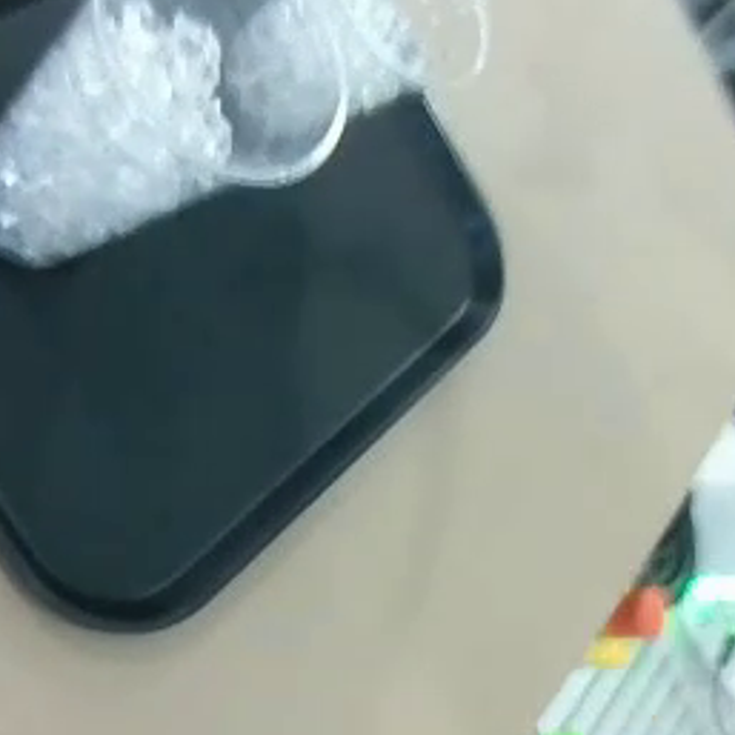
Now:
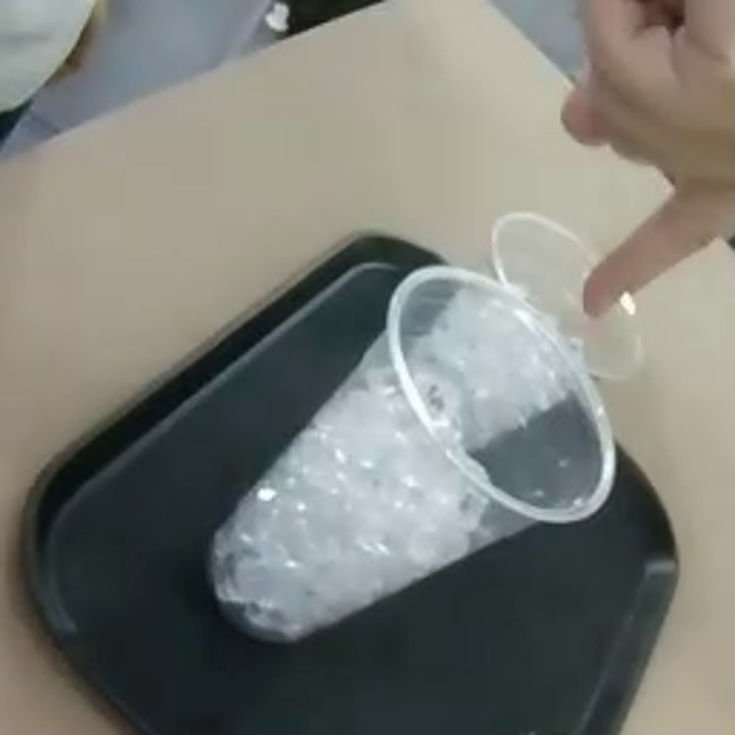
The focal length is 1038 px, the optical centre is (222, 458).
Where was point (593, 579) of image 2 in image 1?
[396, 300]
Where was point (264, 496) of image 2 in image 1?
[8, 117]
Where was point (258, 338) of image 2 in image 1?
out of view
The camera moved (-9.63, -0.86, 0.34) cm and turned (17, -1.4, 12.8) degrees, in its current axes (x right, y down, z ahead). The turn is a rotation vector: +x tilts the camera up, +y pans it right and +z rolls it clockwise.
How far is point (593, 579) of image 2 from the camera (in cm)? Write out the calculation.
Match in image 1: (396, 300)
Lens distortion: too large to triangulate
Depth ~ 52.3 cm
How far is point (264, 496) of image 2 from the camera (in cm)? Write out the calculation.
Match in image 1: (8, 117)
Lens distortion: too large to triangulate
Depth ~ 37.2 cm
